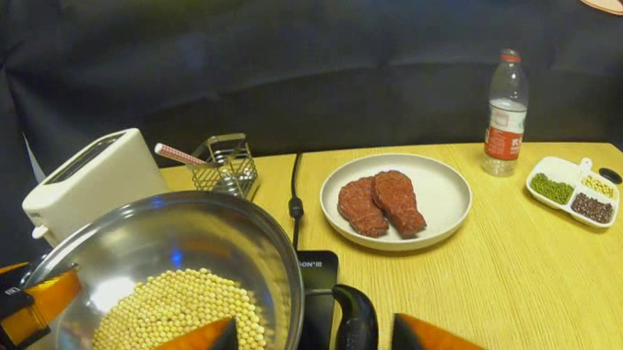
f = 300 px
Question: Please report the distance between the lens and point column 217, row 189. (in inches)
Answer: Maybe 17.0 inches.

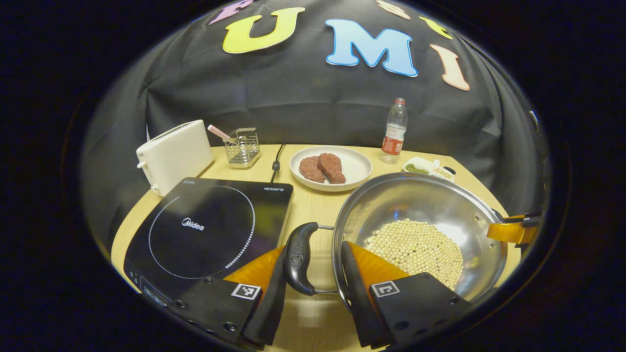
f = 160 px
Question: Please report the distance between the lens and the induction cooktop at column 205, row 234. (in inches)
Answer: Maybe 6.3 inches.

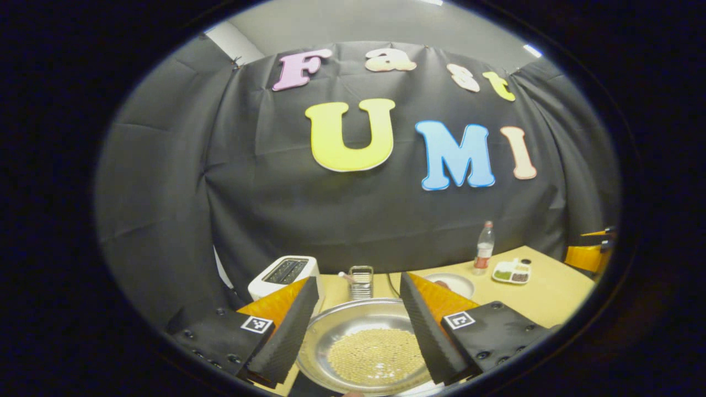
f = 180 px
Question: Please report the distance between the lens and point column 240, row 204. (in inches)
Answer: Maybe 25.0 inches.

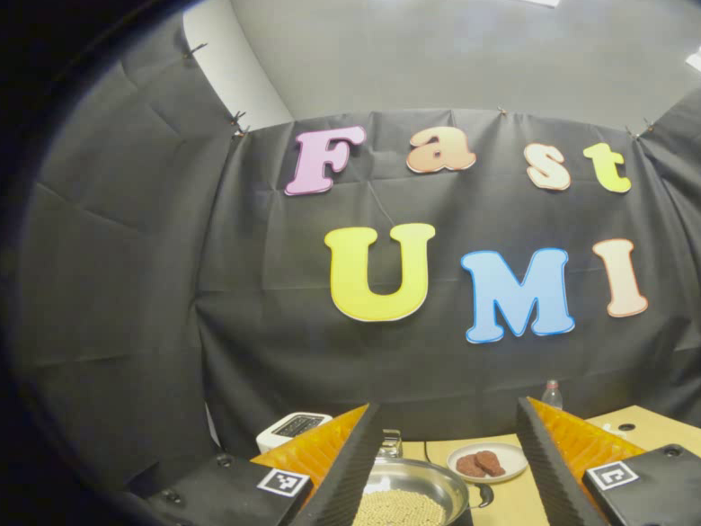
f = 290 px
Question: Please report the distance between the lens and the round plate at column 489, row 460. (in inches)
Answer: Maybe 18.9 inches.

